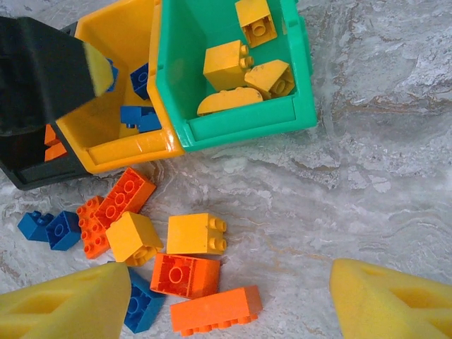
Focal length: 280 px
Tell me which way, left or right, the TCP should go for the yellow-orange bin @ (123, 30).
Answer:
left
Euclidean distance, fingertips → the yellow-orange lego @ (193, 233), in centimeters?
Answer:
13.6
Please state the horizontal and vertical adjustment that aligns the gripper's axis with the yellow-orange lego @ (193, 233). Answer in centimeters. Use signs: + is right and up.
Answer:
-2.8, -7.1
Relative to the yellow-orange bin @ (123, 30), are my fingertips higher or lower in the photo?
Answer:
lower
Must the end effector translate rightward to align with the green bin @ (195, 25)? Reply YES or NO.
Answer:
NO
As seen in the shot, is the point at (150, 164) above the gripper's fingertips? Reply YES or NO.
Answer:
YES
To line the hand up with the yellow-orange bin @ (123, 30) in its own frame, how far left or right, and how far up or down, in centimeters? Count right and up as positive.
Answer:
-12.4, 8.4
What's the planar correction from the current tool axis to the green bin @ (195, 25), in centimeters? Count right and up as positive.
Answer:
-3.6, 8.8
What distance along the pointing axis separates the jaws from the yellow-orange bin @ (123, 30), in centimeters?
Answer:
29.8
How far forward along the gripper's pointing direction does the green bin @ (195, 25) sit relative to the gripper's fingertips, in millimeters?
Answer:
281
